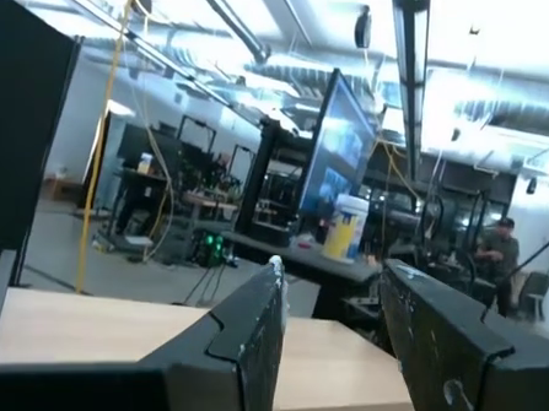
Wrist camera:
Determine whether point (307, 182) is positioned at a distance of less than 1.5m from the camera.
Yes.
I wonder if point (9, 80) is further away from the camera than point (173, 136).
No.
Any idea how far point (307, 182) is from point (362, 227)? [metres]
0.26m.
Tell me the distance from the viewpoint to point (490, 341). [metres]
0.06m.
